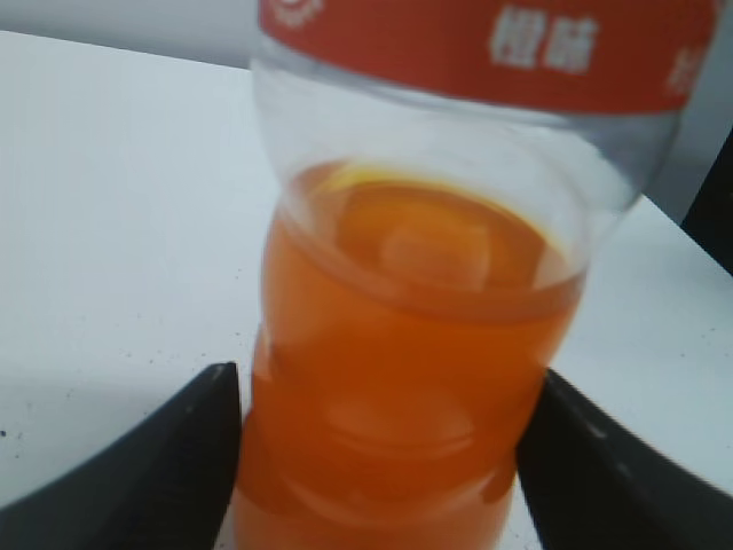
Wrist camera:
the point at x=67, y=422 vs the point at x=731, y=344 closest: point at x=67, y=422
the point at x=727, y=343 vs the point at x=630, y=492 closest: point at x=630, y=492
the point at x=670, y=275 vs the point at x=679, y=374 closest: point at x=679, y=374
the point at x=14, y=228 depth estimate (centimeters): 23.0
